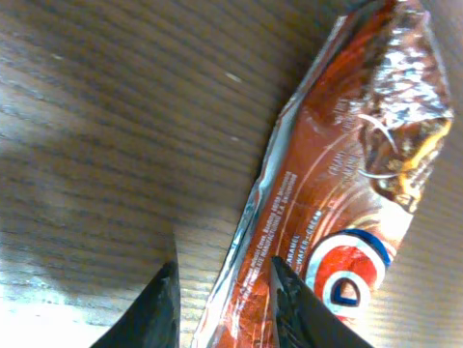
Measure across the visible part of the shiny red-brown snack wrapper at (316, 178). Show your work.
Real size: about 4.8 cm
Endpoints: (264, 157), (411, 219)
Size in the image = sqrt((411 - 264)^2 + (219 - 157)^2) = 160 px
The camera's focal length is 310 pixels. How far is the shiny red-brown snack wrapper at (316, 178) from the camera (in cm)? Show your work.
Depth = focal length * real size / size in the image = 310 * 4.8 / 160 = 9.3 cm
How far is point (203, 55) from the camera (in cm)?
8.4
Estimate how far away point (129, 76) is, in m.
0.08
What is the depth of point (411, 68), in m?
0.09
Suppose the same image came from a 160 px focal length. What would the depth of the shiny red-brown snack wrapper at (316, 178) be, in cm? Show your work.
Depth = focal length * real size / size in the image = 160 * 4.8 / 160 = 4.8 cm
